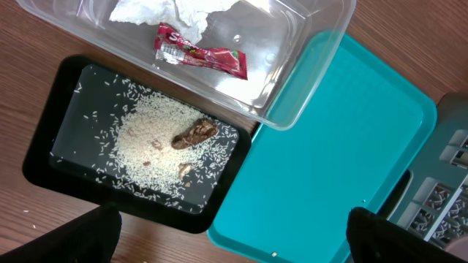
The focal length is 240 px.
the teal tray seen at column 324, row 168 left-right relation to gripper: Right
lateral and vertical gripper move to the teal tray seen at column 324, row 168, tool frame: 164 mm to the right, 178 mm down
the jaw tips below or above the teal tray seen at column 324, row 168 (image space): Below
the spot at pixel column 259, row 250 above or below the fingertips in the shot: Below
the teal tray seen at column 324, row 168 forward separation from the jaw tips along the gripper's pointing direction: 289 mm
